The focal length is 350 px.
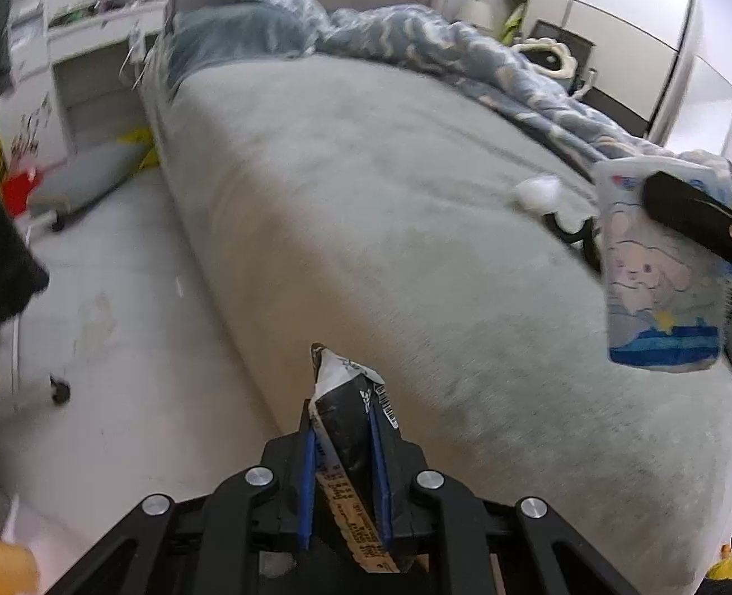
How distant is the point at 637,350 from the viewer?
0.089 metres

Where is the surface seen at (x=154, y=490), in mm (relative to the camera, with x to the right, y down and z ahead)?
(-348, 315, 423)

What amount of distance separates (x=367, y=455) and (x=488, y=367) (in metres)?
0.113

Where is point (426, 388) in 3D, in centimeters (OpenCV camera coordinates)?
(3.5, 5.3, 19.3)

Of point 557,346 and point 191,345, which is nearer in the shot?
point 557,346

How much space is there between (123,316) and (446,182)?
0.709 meters

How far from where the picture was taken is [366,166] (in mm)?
312

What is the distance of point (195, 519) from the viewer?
2.32 inches

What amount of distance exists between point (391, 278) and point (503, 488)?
0.149 m

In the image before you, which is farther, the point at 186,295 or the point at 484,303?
the point at 186,295

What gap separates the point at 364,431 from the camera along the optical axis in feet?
0.335

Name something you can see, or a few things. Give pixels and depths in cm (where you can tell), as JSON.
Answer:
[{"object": "barcode", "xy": [386, 406]}, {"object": "pale floor", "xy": [111, 301], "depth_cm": 64.9}, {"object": "grey fleecy cover", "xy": [402, 190], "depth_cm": 28.9}]

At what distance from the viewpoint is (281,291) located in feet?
1.001

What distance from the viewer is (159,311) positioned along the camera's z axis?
26.07 inches

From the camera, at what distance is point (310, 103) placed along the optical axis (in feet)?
1.409

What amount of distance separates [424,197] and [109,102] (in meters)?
1.672

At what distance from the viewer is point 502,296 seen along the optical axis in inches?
8.52
